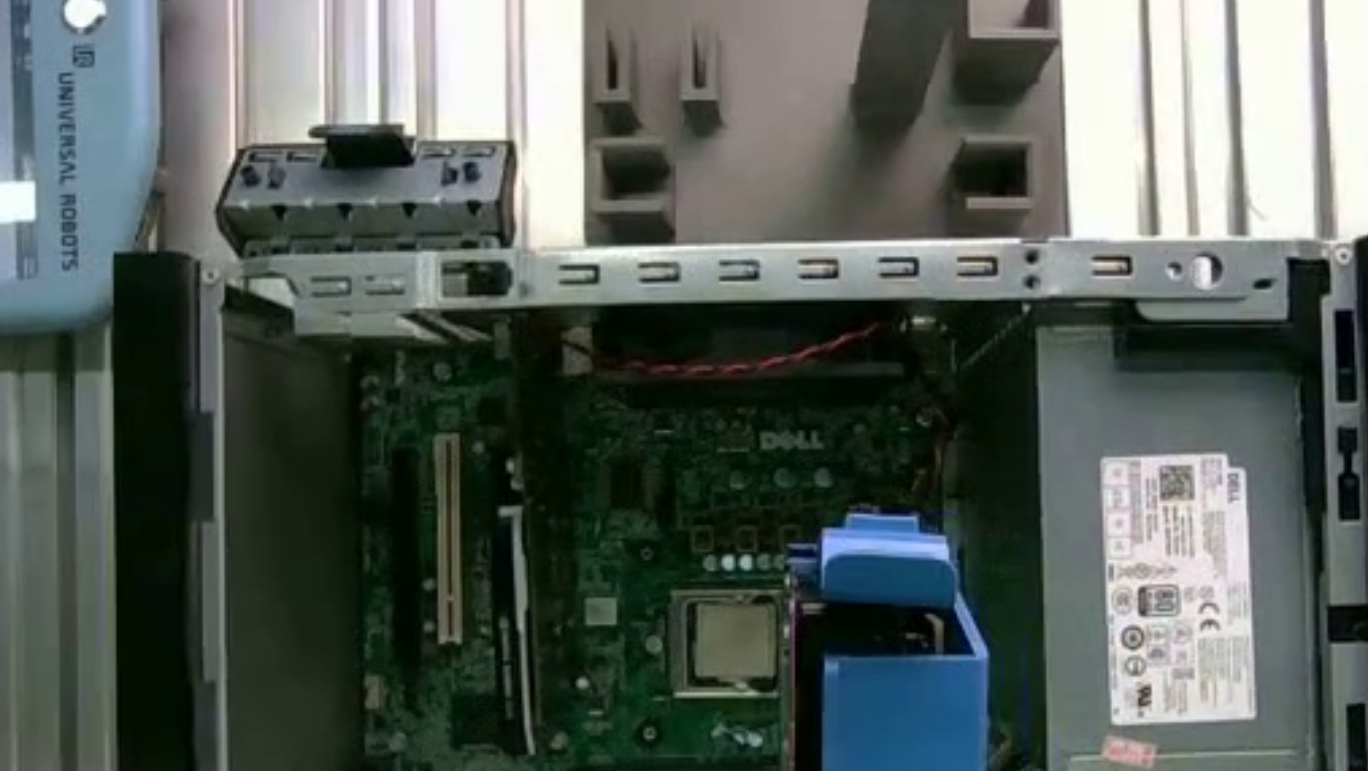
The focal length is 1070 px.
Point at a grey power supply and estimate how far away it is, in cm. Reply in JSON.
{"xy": [1174, 553], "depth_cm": 31.0}
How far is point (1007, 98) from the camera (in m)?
0.468
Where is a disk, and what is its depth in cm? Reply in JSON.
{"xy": [898, 729], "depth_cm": 12.8}
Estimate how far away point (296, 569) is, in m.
0.385
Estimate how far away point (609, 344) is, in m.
0.311
